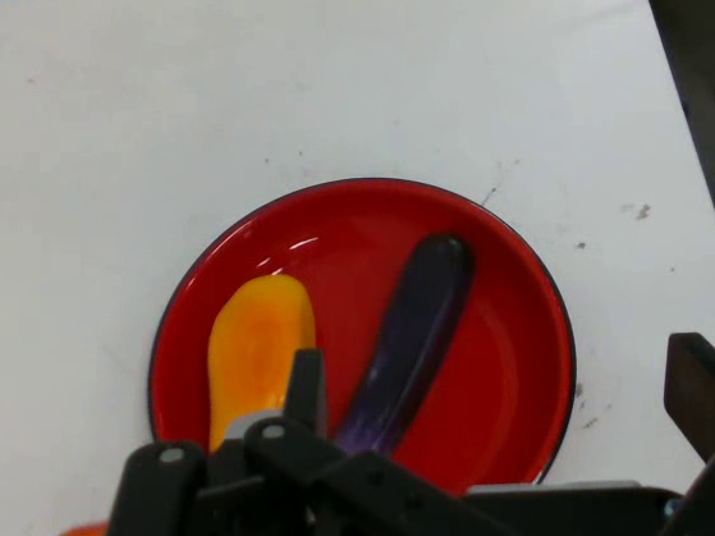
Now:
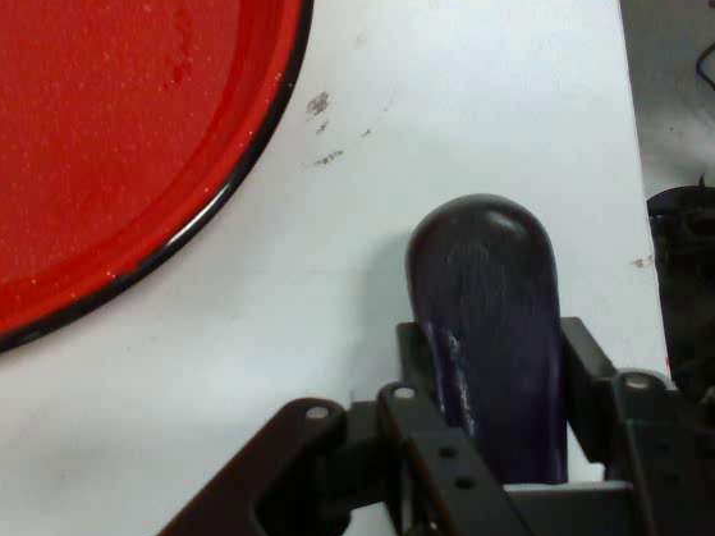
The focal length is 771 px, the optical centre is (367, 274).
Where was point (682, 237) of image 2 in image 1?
out of view
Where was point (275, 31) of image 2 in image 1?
[557, 363]
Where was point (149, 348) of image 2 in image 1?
out of view
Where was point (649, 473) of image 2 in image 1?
on the gripper
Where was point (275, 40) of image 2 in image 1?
[559, 368]
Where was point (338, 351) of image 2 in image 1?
out of view
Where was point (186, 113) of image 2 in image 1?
[504, 405]
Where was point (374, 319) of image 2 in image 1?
hidden
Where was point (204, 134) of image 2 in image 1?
[517, 417]
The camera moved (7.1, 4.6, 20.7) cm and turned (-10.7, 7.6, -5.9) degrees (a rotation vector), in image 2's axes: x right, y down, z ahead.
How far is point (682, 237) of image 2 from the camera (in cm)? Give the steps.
Match in image 1: out of view, so can't triangulate
Depth by eye ≈ 71.6 cm
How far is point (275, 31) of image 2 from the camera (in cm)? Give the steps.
Match in image 1: (557, 363)
Lens distortion: small
Corrected for the turn = (557, 363) rotated by (10.7, -7.6, 5.9) degrees = (448, 232)
Parallax in y = 232 − 31 = 201 px
Pixels from centre = 232 − 274 = -42 px
Depth = (focal length × move down − pixels from centre × move ahead) ÷ parallax = (771 × 4.6 − (-42) × 20.7) ÷ 201 = (3546.6 − (-869.4)) ÷ 201 = 4416 ÷ 201 = 22.0 cm
